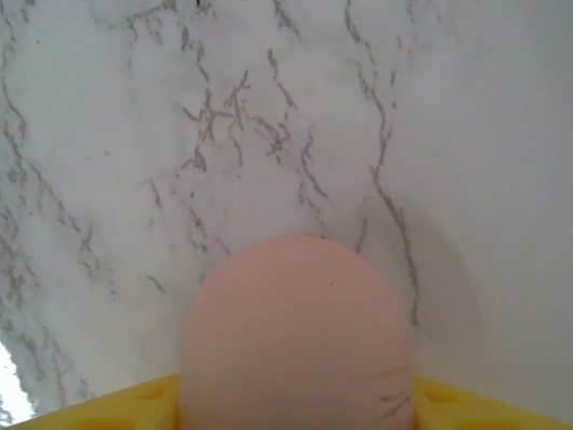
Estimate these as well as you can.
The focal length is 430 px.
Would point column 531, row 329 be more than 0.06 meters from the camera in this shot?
yes
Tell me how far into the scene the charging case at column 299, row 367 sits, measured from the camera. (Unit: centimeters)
7.0 centimeters
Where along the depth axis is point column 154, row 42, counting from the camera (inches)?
4.2 inches
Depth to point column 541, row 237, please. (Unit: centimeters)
9.6 centimeters
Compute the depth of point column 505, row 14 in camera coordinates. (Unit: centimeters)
10.3 centimeters
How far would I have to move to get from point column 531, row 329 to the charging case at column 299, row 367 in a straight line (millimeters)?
58 millimeters
